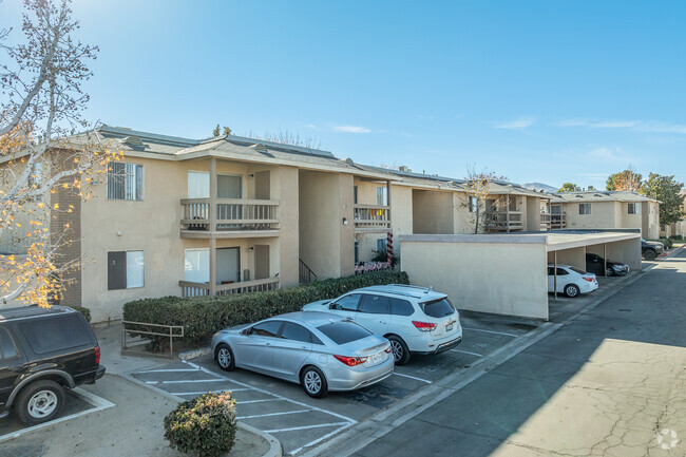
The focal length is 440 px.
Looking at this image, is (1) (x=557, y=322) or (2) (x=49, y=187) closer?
(2) (x=49, y=187)

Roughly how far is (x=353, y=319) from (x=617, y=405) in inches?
245

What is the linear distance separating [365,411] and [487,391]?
8.97ft

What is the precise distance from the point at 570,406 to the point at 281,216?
11527 millimetres

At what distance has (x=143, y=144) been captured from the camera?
50.7ft

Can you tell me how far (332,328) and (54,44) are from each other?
23.9ft

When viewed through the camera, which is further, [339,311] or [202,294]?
[202,294]

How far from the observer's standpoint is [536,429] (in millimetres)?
7227

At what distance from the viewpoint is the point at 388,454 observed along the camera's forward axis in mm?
6535

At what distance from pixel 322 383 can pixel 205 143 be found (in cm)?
1202

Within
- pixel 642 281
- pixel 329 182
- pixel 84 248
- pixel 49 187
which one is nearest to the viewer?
pixel 49 187

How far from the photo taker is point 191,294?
51.4ft

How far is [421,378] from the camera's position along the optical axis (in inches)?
393

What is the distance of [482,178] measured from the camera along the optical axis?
34.1 m

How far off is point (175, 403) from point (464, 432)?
5224 mm

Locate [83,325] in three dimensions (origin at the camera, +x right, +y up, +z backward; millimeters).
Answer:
(-4884, -1830, -8250)

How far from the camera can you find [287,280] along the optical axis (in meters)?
17.0

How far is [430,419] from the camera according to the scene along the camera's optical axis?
7762mm

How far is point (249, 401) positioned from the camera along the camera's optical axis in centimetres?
855

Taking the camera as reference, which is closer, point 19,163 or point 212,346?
point 212,346

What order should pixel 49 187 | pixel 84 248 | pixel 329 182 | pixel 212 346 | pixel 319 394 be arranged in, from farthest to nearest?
1. pixel 329 182
2. pixel 84 248
3. pixel 212 346
4. pixel 319 394
5. pixel 49 187

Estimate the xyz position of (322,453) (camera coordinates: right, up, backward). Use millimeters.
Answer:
(-311, -3401, -6621)

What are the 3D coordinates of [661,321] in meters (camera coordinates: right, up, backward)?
(11.12, -3.25, -15.30)
